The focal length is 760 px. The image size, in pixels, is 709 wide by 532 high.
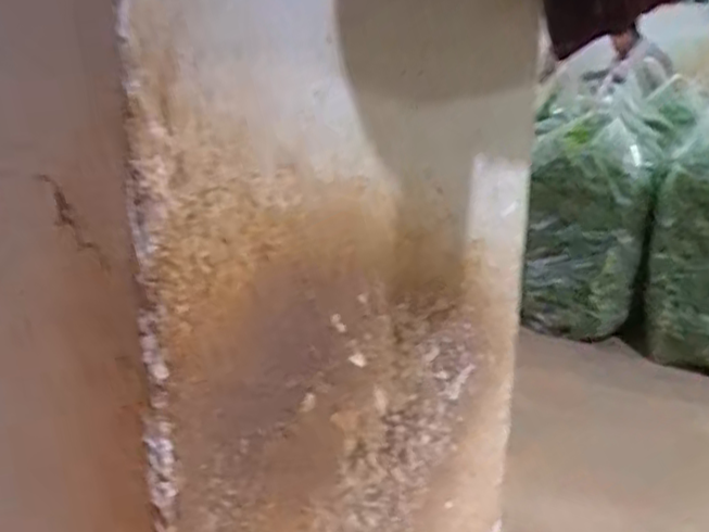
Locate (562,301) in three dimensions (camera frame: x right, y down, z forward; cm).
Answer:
(51.0, 8.6, 184.9)

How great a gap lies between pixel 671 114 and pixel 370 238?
199.3 centimetres

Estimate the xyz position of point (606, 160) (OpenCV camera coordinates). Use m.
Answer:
(0.581, -0.244, 1.737)

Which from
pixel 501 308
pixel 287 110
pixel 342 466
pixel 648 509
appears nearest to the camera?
pixel 287 110

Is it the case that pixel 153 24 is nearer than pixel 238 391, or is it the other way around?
pixel 153 24

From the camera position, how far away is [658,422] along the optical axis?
61.85 inches

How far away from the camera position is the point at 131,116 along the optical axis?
0.282 metres

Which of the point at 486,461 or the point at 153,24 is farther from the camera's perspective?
the point at 486,461

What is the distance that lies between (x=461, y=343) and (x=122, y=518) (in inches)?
19.18

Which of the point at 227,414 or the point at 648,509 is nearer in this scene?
the point at 227,414

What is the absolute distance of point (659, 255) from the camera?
1659 mm

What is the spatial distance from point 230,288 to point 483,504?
1.286 ft

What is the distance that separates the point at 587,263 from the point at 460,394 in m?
1.319

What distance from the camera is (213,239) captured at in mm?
328

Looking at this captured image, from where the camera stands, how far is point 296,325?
38.8 centimetres

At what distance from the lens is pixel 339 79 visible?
37.8cm

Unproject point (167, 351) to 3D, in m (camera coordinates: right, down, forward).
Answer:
(-0.077, 0.035, 0.319)

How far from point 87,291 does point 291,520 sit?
0.550 ft

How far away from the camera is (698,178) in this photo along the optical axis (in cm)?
160.2

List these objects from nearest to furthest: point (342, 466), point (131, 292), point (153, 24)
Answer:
point (153, 24)
point (131, 292)
point (342, 466)

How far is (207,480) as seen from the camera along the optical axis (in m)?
0.351

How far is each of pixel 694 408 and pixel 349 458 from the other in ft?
4.454

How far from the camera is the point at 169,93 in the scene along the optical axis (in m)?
0.298
